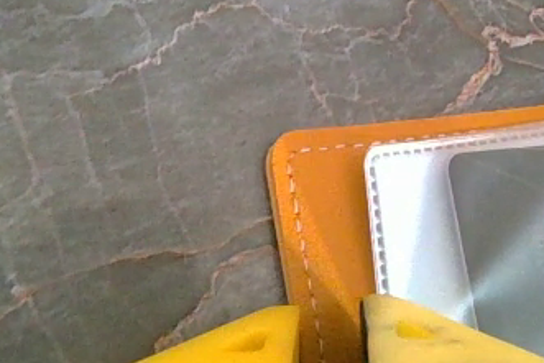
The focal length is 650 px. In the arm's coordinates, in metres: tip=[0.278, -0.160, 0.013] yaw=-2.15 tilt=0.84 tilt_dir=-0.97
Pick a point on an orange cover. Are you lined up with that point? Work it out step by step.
Orange cover: pixel (314, 168)
Going straight down, the gripper lands at: (333, 333)
Gap right in the picture: about -0.002 m
Gap up in the picture: about 0.025 m
Picture right, in the arm's axes = (cos(yaw), sin(yaw)) = (cos(-2.15), sin(-2.15)) = (-0.547, -0.837)
Picture up, in the arm's axes = (-sin(yaw), cos(yaw)) = (0.837, -0.547)
Move = gap right * picture right + gap up * picture up = -0.002 * (-0.547, -0.837) + 0.025 * (0.837, -0.547) = (0.022, -0.012) m
Goal = tip + move = (0.278, -0.160) + (0.022, -0.012) = (0.300, -0.172) m
Length of the move = sqrt(0.022^2 + (-0.012)^2) = 0.025 m
Lined up (within 0.02 m)? 0.025 >= 0.02, so no
